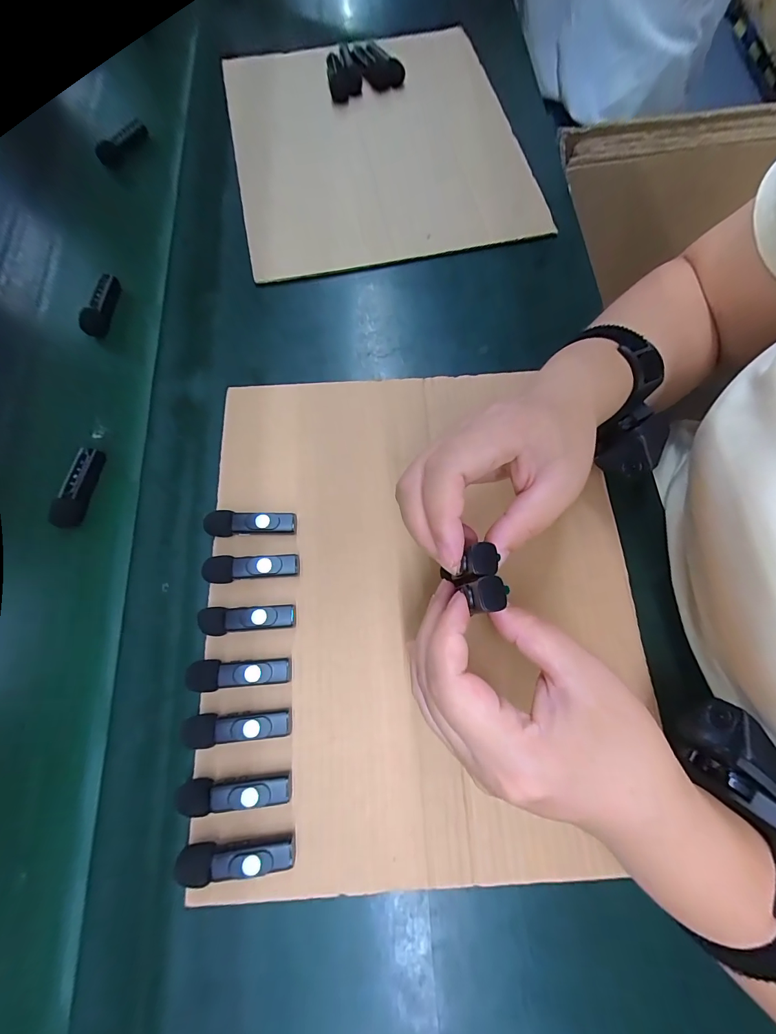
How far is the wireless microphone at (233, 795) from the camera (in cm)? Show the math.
Edges: (175, 799), (291, 790)
Real size across the view ≈ 7.0 cm
Apparent size = √((291 - 175)² + (799 - 790)²) = 116 px
Focal length ≈ 380 px
Depth = focal length × real size / apparent size = 380 × 7.0 / 116 = 22.9 cm
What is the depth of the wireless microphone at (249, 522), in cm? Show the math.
Edges: (203, 523), (296, 523)
Real size across the view ≈ 6.8 cm
Apparent size = 296 - 203 = 93 px
Depth = focal length × real size / apparent size = 380 × 6.8 / 93 = 27.8 cm
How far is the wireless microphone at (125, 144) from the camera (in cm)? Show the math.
Edges: (99, 160), (147, 128)
Real size across the view ≈ 6.6 cm
Apparent size = √((147 - 99)² + (160 - 128)²) = 58 px
Depth = focal length × real size / apparent size = 380 × 6.6 / 58 = 43.2 cm
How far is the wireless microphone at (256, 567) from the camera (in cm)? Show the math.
Edges: (201, 570), (299, 568)
Real size across the view ≈ 6.9 cm
Apparent size = √((299 - 201)² + (570 - 568)²) = 98 px
Depth = focal length × real size / apparent size = 380 × 6.9 / 98 = 26.8 cm
